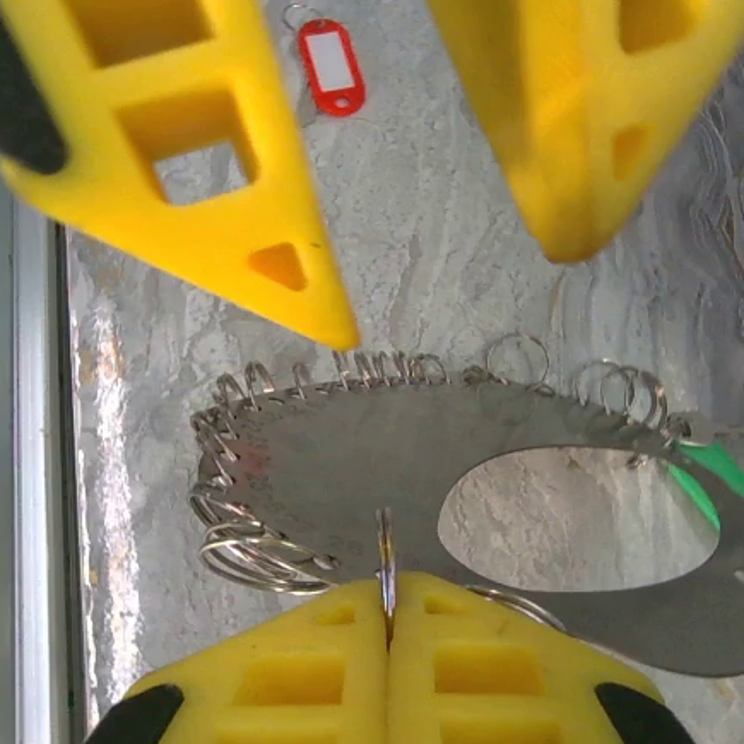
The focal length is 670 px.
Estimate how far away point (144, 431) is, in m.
0.23
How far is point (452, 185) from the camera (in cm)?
26.9
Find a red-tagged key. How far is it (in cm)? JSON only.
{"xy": [329, 67], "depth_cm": 28.1}
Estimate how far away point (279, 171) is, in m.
0.06
